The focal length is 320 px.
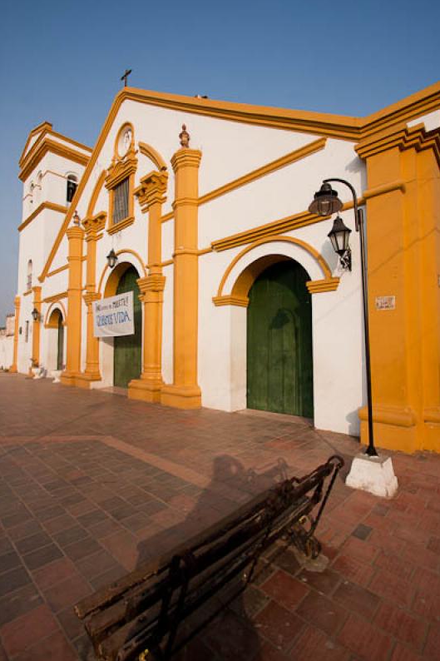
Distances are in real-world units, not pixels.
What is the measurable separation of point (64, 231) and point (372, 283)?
1407 centimetres

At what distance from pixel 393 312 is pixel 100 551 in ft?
15.1

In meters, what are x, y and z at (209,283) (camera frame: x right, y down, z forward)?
(-0.26, -1.16, 7.92)

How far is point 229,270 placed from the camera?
7.44 m

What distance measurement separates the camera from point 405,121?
16.1ft

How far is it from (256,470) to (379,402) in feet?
7.17

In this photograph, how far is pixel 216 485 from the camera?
3.58m

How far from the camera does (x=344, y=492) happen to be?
336 cm

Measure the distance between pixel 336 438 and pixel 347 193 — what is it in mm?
4115

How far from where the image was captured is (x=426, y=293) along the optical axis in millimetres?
4931

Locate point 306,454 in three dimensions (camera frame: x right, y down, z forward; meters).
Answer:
(1.20, 1.72, 4.47)

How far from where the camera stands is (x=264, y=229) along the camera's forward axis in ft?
22.0

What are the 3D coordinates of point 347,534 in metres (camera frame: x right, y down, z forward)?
(1.04, 1.67, 2.65)

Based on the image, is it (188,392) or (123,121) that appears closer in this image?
(188,392)

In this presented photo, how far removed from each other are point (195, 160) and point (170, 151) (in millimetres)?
1340

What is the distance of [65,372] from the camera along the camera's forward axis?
13100mm

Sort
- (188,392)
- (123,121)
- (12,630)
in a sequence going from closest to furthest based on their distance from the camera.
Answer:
(12,630), (188,392), (123,121)

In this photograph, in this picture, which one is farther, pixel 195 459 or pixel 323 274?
pixel 323 274

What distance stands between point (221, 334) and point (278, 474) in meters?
4.15

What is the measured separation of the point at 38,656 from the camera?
1.64m

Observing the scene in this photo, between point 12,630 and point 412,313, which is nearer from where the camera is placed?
point 12,630

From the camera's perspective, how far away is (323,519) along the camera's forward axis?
2.87m

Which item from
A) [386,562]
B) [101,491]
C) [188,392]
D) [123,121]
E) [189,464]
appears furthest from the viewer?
[123,121]
